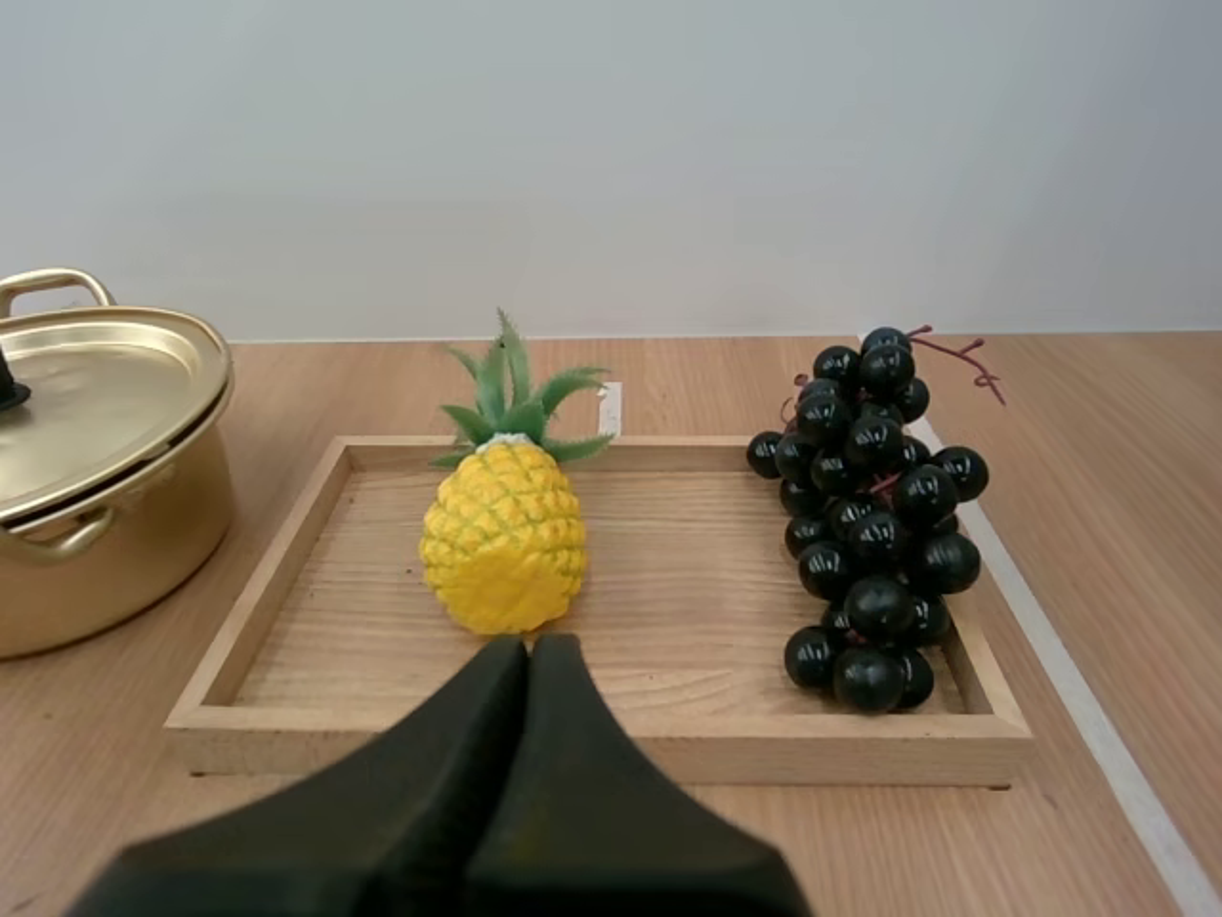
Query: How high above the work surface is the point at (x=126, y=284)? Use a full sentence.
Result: The point at (x=126, y=284) is 0.043 m above the work surface.
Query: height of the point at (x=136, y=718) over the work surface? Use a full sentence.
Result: Relative to the work surface, the height of the point at (x=136, y=718) is 0.000 m.
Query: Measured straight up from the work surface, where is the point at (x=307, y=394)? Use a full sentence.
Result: The point at (x=307, y=394) is 0.000 m above the work surface.
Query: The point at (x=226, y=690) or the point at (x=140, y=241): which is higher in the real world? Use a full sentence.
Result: Of the point at (x=226, y=690) and the point at (x=140, y=241), the point at (x=140, y=241) is higher.
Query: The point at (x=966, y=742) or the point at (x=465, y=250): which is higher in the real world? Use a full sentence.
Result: Of the point at (x=966, y=742) and the point at (x=465, y=250), the point at (x=465, y=250) is higher.
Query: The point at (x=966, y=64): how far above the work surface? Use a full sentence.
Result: Measured up from the work surface, the point at (x=966, y=64) is at 0.157 m.
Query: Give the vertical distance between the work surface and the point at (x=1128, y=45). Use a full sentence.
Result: The point at (x=1128, y=45) is 0.163 m above the work surface.
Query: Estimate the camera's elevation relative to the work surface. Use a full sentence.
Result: The camera is 0.218 m above the work surface.
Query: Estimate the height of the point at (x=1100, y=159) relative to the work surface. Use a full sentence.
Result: The point at (x=1100, y=159) is 0.107 m above the work surface.
